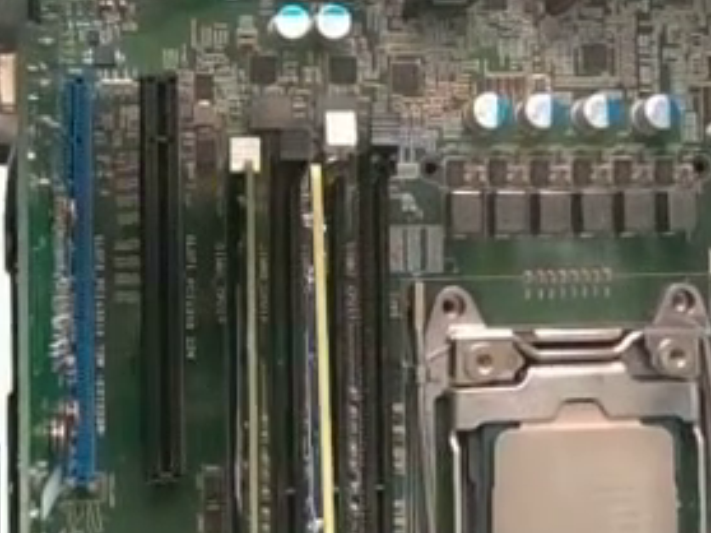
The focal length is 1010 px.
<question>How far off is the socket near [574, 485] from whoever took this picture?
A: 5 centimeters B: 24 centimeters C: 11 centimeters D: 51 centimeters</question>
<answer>B</answer>
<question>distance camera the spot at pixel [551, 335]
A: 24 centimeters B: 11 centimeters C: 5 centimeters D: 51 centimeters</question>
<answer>A</answer>
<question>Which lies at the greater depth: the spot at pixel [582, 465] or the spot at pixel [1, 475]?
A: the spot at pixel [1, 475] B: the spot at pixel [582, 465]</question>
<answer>B</answer>
